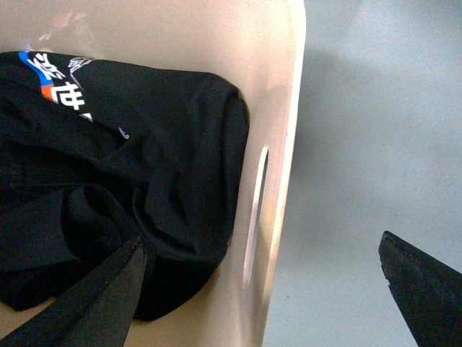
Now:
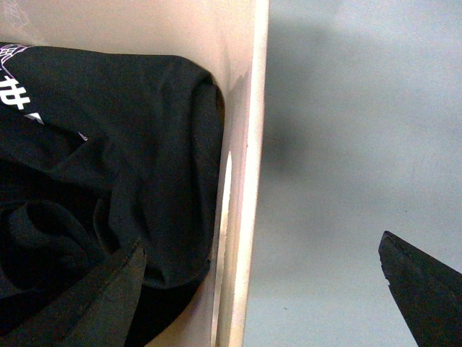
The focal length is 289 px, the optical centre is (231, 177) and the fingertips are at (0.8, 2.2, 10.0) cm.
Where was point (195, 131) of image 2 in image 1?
[226, 135]
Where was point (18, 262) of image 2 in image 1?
[72, 233]
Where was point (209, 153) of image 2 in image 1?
[236, 152]
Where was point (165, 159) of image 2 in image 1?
[201, 155]
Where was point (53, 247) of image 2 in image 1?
[96, 225]
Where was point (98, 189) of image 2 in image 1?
[135, 180]
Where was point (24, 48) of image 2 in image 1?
[89, 60]
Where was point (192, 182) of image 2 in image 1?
[220, 175]
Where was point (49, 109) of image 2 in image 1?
[100, 111]
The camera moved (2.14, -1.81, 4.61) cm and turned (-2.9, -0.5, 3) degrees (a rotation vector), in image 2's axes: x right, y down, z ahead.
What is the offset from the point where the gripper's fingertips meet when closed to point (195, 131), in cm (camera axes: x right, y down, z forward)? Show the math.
Match in image 1: (226, 135)
Lens distortion: small
Without the rotation = (226, 135) rotated by (2.9, 0.5, -3) degrees = (226, 120)
Shift in x = 226 - 195 = 31 px
Pixels from centre = 226 - 231 = -5 px
Depth = (focal length * move right - pixels from centre * move ahead) / shift = (289 * 2.14 - (-5) * 4.61) / 31 = (618.46 - (-23.05)) / 31 = 641.51 / 31 = 20.7 cm
Right of the camera = (x - centre x) * depth / focal length = (195 - 231) * 20.7 / 289 = -2.6 cm
Down from the camera = (y - centre y) * depth / focal length = (131 - 177) * 20.7 / 289 = -3.3 cm
Offset = (right, down, depth) - fingertips = (-2.6, -3.3, 20.7) - (0.8, 2.2, 10.0) = (-3.4, -5.5, 10.7) cm
Would closing now pinch that exact spot? no
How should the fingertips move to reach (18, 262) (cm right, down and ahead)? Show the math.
Match in image 1: (72, 233)
Lens distortion: small
Without the rotation = (72, 233) rotated by (2.9, 0.5, -3) degrees = (79, 226)
Shift in x = 79 - 18 = 61 px
Pixels from centre = 79 - 231 = -152 px
Depth = (focal length * move right - pixels from centre * move ahead) / shift = (289 * 2.14 - (-152) * 4.61) / 61 = (618.46 - (-700.72)) / 61 = 1319.18 / 61 = 21.6 cm
Right of the camera: about -16.2 cm
Down from the camera: about 6.5 cm
Offset = (right, down, depth) - fingertips = (-16.2, 6.5, 21.6) - (0.8, 2.2, 10.0) = (-17.0, 4.3, 11.6) cm
Would closing now pinch that exact spot? no
